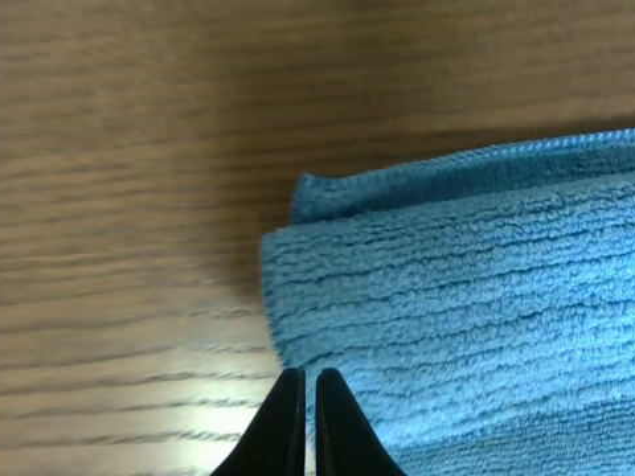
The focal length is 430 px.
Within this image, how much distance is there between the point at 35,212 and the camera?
141 millimetres

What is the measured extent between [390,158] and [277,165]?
3.8cm

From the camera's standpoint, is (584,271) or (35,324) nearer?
(584,271)

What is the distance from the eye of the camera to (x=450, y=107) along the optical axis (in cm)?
14.4

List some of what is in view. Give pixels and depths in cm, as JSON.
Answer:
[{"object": "cloth", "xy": [516, 291], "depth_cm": 11.6}]

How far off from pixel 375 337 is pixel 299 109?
3.05 inches

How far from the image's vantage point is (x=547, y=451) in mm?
130

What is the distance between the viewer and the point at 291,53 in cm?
14.0

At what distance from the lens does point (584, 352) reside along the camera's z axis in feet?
0.39

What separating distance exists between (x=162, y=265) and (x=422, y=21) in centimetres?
11.8

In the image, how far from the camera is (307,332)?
0.368 feet

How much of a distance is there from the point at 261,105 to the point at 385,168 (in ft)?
0.15

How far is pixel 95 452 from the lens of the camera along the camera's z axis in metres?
0.15

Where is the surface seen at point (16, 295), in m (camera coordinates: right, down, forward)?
(-0.102, 0.020, 0.142)

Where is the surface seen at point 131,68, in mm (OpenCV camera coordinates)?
(-61, -56, 138)

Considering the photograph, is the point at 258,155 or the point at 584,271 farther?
the point at 258,155

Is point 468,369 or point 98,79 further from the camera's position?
point 98,79

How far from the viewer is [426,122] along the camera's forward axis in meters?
0.14
